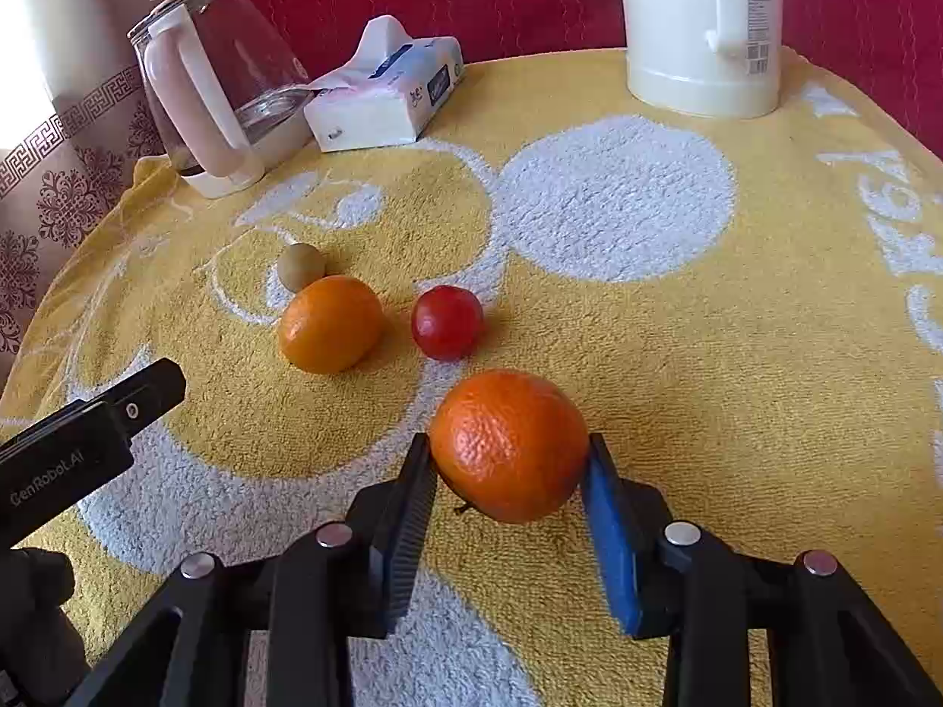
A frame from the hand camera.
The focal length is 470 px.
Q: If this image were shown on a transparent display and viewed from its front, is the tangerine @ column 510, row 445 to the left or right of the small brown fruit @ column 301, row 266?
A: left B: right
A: B: right
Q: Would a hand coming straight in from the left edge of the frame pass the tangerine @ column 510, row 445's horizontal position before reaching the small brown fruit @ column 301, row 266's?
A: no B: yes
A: A: no
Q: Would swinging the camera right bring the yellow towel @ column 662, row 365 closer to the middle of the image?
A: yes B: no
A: A: yes
